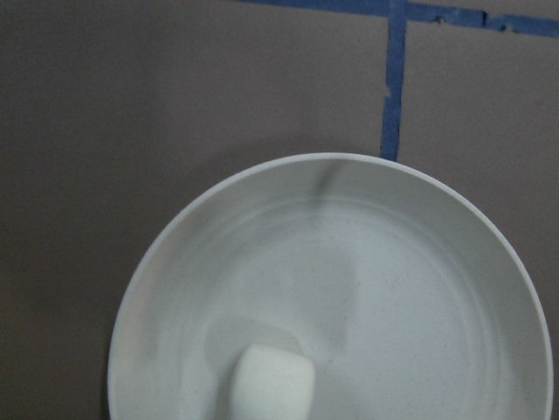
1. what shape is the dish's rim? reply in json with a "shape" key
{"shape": "round"}
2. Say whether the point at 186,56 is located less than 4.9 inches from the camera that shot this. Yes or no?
No.
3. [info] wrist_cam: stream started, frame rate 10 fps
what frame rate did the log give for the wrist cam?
the log gives a frame rate of 10 fps.
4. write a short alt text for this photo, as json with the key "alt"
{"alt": "a round white dish with a small white object in it, on a dark surface marked with blue tape"}
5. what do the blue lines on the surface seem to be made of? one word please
tape
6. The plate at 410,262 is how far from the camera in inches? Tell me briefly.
The distance from the camera to the plate at 410,262 is 8.7 inches.
